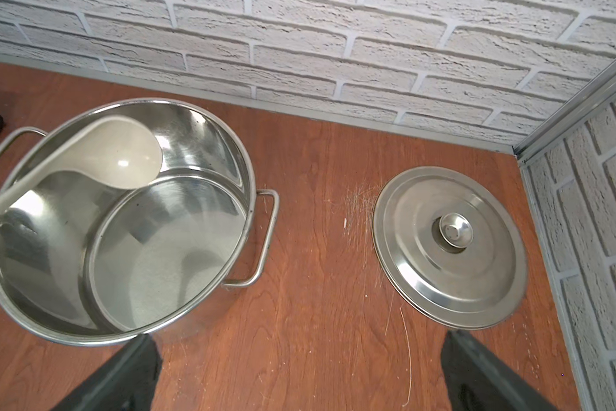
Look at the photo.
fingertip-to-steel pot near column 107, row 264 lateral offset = Left by 11.3 inches
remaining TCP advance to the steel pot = 10.7 inches
